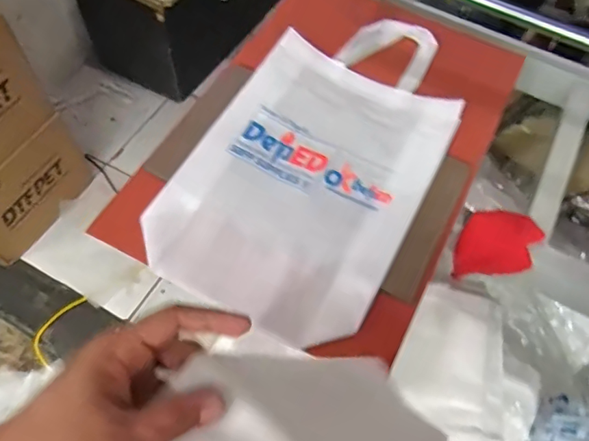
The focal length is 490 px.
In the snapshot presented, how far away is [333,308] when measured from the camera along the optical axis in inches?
22.31

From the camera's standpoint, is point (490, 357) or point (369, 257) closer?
point (369, 257)

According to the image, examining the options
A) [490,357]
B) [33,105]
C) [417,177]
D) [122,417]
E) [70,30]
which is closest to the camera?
[122,417]

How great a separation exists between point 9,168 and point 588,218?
163.1 cm

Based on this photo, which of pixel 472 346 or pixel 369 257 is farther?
pixel 472 346

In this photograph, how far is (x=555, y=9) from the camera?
1821mm

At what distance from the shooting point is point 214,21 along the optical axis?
173.7 cm

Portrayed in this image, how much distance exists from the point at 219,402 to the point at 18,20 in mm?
1762

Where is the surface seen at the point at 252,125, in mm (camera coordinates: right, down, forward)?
(-59, -133, 692)

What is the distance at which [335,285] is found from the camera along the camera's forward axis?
0.581m

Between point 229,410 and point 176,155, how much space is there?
43.4 centimetres

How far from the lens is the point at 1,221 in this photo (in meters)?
1.357

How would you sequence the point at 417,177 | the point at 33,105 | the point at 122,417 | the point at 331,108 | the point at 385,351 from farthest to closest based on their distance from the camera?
the point at 33,105
the point at 331,108
the point at 417,177
the point at 385,351
the point at 122,417

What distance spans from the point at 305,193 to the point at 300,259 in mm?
94

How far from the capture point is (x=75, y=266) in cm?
149.0

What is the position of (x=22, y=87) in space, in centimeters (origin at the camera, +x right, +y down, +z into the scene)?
(-67.8, -33.0, 122.6)

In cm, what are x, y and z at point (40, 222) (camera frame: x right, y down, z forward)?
(-77.2, 0.7, 149.8)

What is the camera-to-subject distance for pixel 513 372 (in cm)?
89.2

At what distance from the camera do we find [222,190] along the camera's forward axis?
25.24 inches

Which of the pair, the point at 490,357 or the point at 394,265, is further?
the point at 490,357

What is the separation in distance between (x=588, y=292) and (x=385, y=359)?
745 mm

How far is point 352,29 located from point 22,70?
2.820 ft

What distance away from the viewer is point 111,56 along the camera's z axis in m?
1.769
